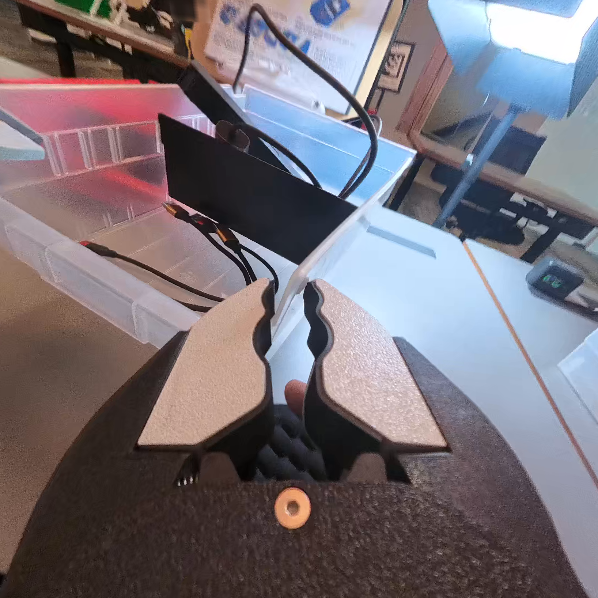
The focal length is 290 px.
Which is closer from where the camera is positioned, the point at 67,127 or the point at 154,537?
the point at 154,537

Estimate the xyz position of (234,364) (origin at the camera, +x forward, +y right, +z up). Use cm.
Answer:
(8.2, -1.8, -1.8)

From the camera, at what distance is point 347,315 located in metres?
0.10

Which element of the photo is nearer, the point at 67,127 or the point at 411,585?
the point at 411,585

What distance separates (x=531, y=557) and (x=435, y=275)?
1.779ft

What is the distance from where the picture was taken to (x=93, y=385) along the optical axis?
21.5cm

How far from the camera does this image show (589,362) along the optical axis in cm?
39.2

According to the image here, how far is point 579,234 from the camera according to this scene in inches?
66.87

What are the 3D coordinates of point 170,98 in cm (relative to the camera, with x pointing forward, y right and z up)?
(26.1, -11.5, 17.9)

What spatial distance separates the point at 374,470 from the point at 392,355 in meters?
0.04

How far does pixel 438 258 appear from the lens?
1.959 ft

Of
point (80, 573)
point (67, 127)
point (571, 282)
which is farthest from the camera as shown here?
point (571, 282)

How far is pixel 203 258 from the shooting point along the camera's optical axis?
268 millimetres

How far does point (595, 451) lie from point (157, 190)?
0.54 meters

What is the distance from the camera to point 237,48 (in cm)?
53.5

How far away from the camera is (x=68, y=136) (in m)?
0.20

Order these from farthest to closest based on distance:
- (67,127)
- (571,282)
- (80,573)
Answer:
(571,282) > (67,127) > (80,573)

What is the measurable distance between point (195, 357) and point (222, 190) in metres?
0.20

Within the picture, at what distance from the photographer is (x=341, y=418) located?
0.07 m

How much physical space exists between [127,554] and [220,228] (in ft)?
0.79

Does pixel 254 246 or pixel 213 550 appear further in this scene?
pixel 254 246

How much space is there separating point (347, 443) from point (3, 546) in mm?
199

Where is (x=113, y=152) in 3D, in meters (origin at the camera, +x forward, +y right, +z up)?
(0.234, -0.149, 0.118)
